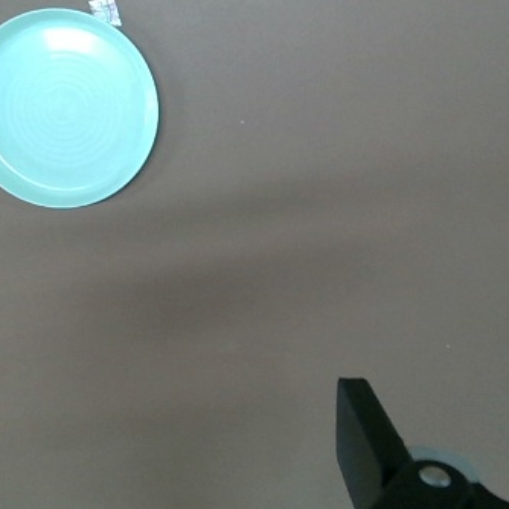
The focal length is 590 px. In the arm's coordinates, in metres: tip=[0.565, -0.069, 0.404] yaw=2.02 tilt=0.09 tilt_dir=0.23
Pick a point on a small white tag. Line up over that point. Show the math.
Small white tag: pixel (110, 6)
Going straight down, the gripper lands at: (199, 159)
Offset right in the picture ≈ -0.080 m
Offset up in the picture ≈ 0.145 m
Picture right, in the arm's axes = (cos(yaw), sin(yaw)) = (cos(2.02), sin(2.02)) = (-0.434, 0.901)
Picture up, in the arm's axes = (-sin(yaw), cos(yaw)) = (-0.901, -0.434)
Move = offset right · picture right + offset up · picture up = -0.080 · (-0.434, 0.901) + 0.145 · (-0.901, -0.434) = (-0.096, -0.135) m
Goal = tip + move = (0.565, -0.069) + (-0.096, -0.135) = (0.469, -0.204) m
Distance to move = √((-0.096)² + (-0.135)²) = 0.166 m
Lined up before moving (within 0.02 m)? 0.166 ≥ 0.02, so no
